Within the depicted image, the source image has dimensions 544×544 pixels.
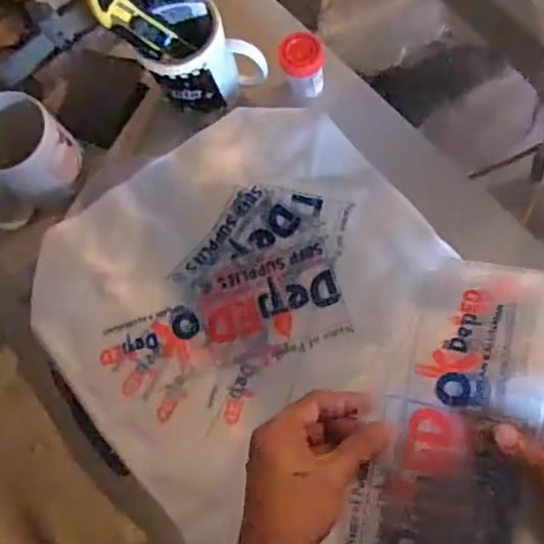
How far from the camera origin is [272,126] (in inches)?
25.43

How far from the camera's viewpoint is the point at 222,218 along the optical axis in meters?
0.626

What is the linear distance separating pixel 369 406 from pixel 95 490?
0.283 metres

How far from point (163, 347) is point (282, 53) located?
11.82 inches

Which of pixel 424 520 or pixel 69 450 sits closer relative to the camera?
pixel 424 520

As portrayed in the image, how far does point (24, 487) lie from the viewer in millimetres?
610

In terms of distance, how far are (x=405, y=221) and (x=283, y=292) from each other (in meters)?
0.131

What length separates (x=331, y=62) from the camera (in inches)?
26.55

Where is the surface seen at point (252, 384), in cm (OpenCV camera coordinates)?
(-1.3, 10.1, 57.9)

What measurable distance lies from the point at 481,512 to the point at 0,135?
53.9 centimetres

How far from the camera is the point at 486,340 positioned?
43.6 cm

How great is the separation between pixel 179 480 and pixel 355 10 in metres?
0.906

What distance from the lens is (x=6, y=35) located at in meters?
0.809

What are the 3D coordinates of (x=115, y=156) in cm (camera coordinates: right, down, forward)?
(-15.4, -11.8, 69.0)

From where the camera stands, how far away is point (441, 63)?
1.122m

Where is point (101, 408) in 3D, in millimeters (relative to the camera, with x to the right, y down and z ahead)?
(-145, 121, 596)

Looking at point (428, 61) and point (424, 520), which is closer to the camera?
point (424, 520)

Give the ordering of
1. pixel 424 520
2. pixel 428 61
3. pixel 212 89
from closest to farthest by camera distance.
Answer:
pixel 424 520 < pixel 212 89 < pixel 428 61

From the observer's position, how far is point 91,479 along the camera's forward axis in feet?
1.984

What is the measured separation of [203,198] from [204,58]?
12.9cm

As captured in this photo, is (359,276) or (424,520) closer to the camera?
(424,520)

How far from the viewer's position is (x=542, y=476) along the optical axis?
0.394 meters

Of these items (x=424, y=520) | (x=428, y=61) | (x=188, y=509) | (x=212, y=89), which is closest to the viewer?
(x=424, y=520)
